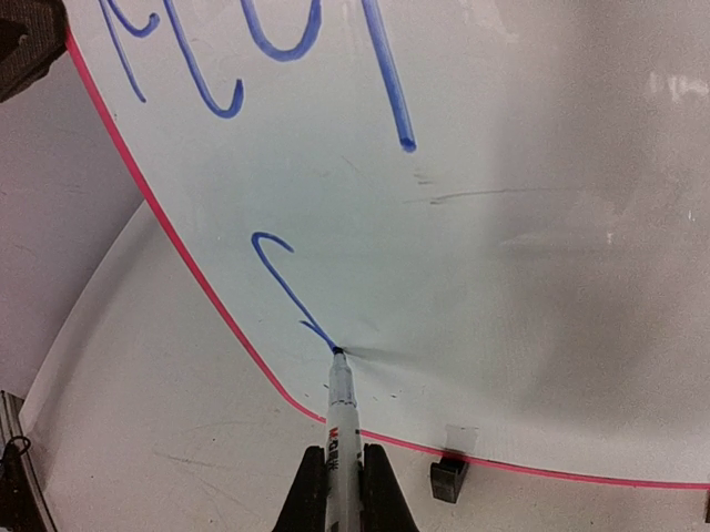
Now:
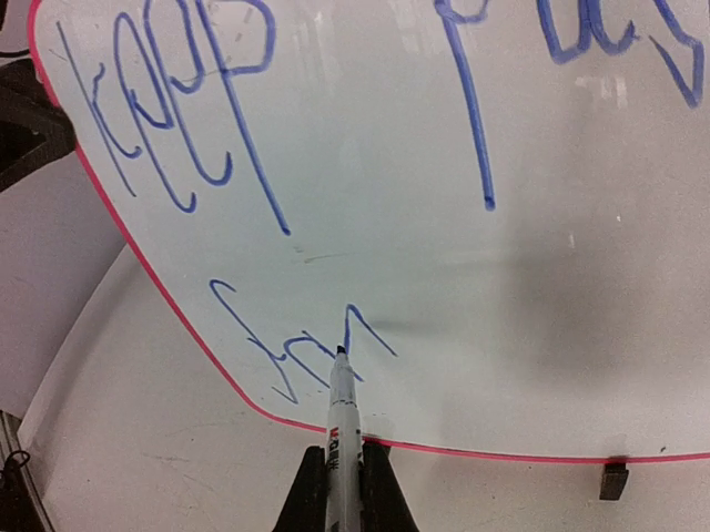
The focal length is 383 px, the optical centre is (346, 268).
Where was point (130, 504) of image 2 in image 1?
[140, 509]
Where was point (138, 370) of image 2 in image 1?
[149, 351]
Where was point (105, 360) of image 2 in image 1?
[113, 338]
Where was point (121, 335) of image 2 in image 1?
[131, 309]
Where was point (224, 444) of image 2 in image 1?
[253, 448]
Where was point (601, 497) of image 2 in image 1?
[701, 519]
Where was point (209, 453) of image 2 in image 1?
[234, 457]
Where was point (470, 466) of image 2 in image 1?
[563, 484]
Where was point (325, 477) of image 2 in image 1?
on the gripper
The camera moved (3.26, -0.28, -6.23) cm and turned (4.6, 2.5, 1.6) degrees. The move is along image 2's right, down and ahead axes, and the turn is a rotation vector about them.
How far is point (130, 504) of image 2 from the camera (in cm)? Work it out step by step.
In image 1: (140, 509)
Lens distortion: too large to triangulate
Depth: about 29.1 cm
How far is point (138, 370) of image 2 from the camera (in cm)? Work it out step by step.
In image 1: (149, 351)
Lens distortion: too large to triangulate
Depth: about 39.2 cm
